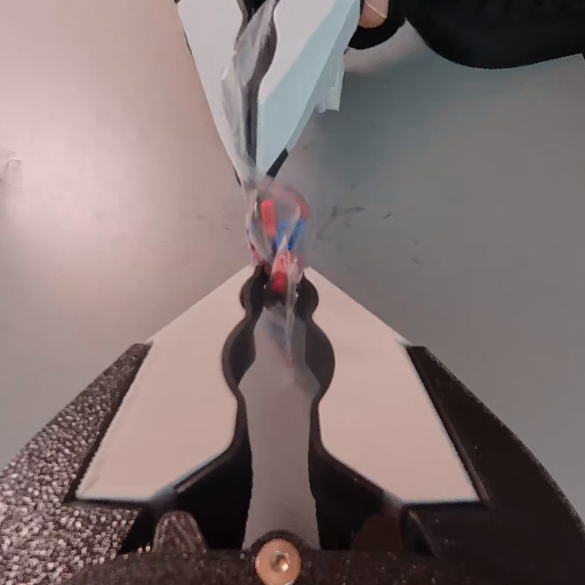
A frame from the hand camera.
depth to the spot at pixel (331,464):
7.1 centimeters.
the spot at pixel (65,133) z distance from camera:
23.8 centimeters.
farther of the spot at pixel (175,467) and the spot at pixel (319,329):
The spot at pixel (319,329).
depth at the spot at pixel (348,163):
23.0 centimeters.
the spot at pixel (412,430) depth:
7.4 centimeters.
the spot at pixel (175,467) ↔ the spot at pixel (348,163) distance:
20.1 centimeters.
